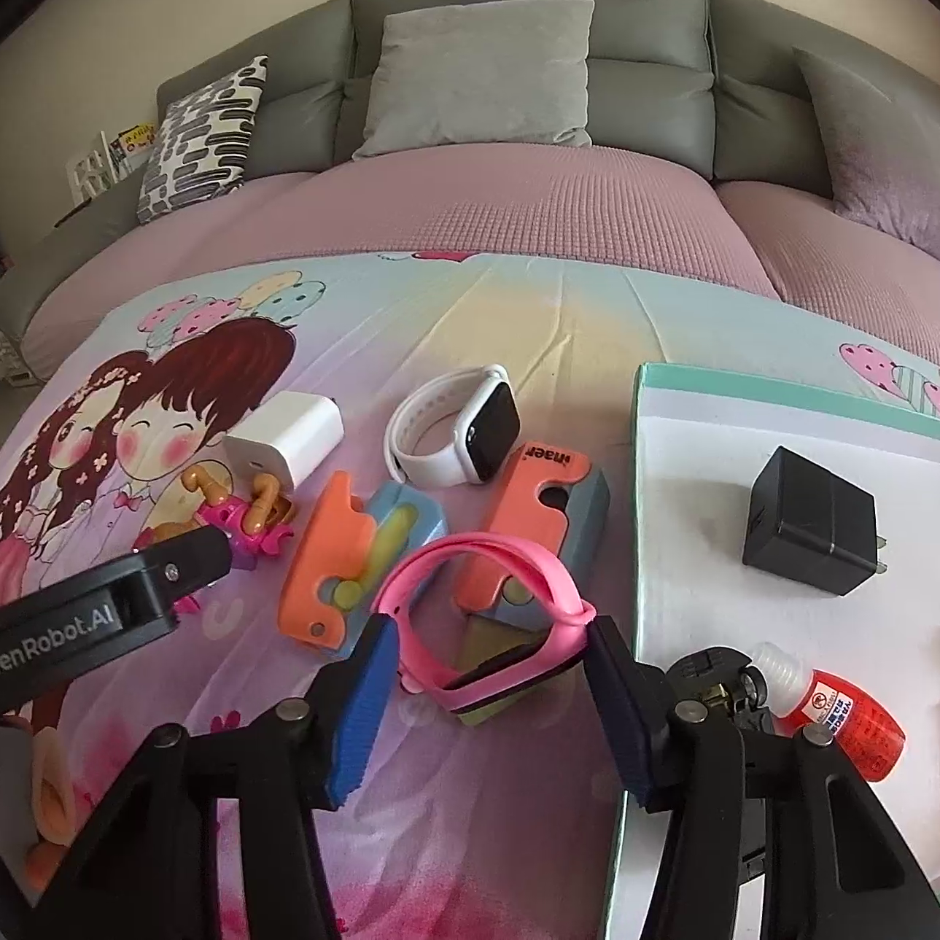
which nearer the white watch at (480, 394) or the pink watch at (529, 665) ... the pink watch
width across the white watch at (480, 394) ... 0.06 m
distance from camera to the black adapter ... 0.13 m
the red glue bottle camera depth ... 0.11 m
